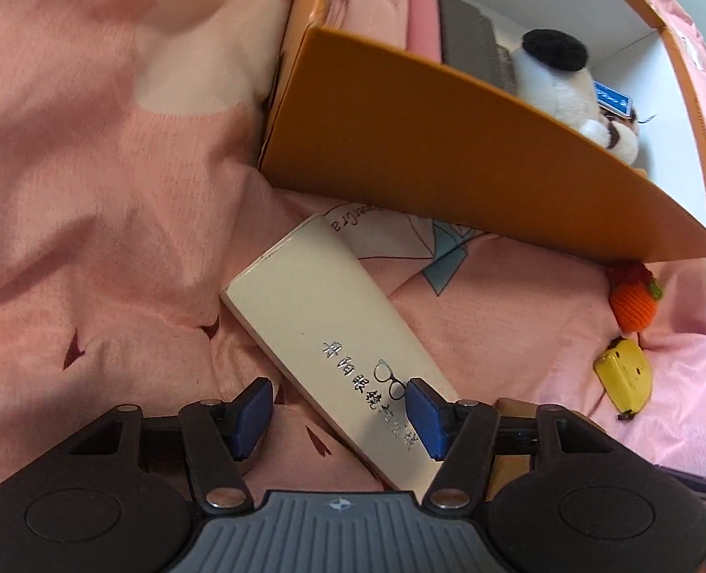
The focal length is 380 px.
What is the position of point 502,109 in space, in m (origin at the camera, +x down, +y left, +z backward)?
(-0.051, -0.043, -0.095)

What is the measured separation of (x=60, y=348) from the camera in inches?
3.07

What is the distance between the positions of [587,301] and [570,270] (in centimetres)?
2.5

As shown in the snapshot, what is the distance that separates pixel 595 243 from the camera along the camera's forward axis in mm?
208

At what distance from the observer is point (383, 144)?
129 millimetres

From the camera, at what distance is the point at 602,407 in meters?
0.22

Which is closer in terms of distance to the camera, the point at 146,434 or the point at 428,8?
the point at 146,434

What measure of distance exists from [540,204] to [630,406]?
6.84 inches

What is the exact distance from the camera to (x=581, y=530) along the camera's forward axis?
0.145ft

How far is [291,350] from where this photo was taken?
148 millimetres

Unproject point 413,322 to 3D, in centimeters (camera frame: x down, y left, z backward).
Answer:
(1.9, -3.2, -19.7)

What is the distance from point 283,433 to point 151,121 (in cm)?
12.8

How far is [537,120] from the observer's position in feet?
0.32

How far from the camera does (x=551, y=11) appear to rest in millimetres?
234

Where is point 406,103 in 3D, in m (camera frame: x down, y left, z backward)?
(-0.053, -0.016, -0.101)

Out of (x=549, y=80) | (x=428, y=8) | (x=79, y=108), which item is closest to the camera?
(x=79, y=108)

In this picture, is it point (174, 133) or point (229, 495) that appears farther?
point (174, 133)

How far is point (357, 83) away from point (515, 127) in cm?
5.0

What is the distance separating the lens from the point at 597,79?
28.5 cm

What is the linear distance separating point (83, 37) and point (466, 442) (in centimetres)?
16.0

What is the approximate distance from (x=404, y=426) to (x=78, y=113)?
0.18m

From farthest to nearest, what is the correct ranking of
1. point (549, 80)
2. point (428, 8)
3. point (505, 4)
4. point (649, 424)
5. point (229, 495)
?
point (505, 4) → point (649, 424) → point (549, 80) → point (428, 8) → point (229, 495)

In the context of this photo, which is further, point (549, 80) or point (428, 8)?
point (549, 80)
